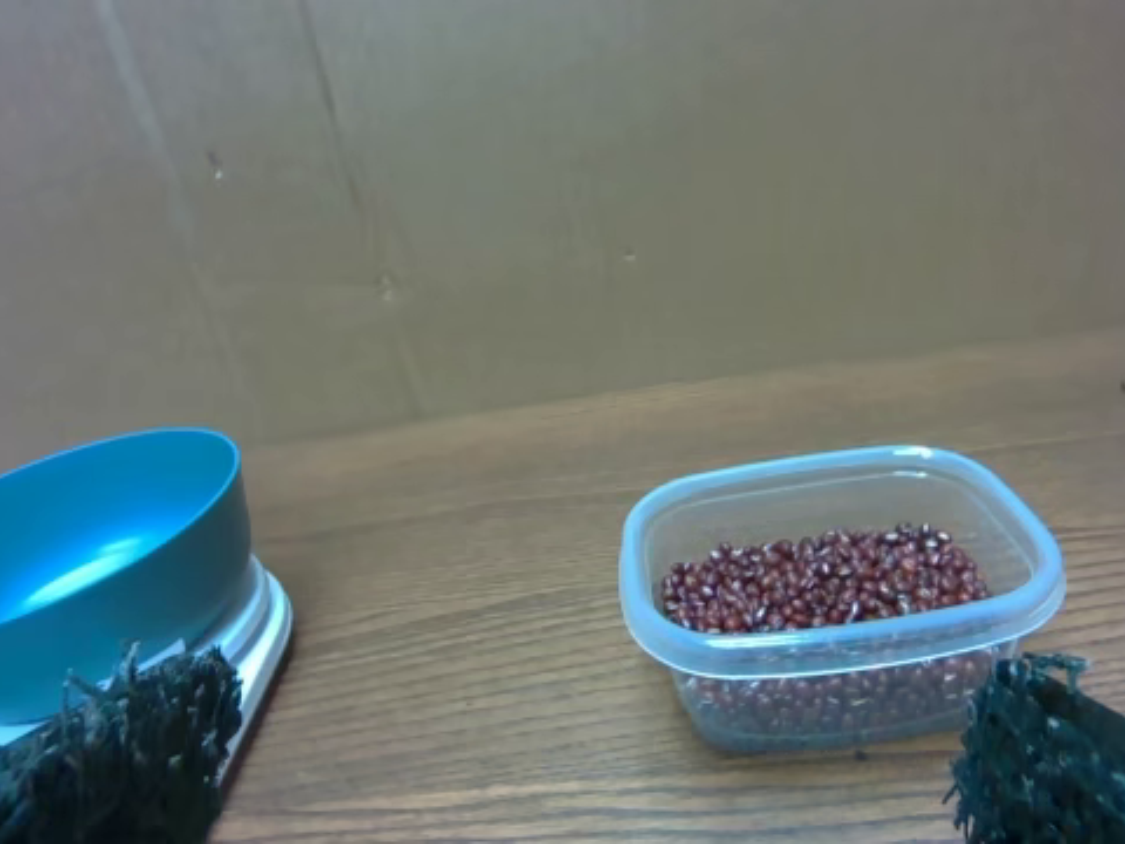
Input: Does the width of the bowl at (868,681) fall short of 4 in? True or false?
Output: false
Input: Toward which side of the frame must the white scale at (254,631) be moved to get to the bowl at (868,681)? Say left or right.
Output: right
